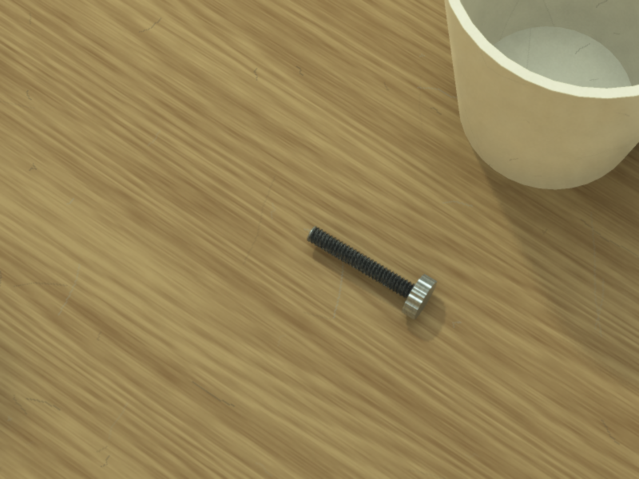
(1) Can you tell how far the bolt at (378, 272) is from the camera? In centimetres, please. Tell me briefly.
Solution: The z-distance from the camera to the bolt at (378, 272) is 50.7 cm.
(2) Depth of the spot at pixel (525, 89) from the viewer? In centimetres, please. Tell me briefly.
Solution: The depth of the spot at pixel (525, 89) is 43.9 cm.
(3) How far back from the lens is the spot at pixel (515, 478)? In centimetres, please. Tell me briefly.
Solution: The z-distance from the camera to the spot at pixel (515, 478) is 49.2 cm.
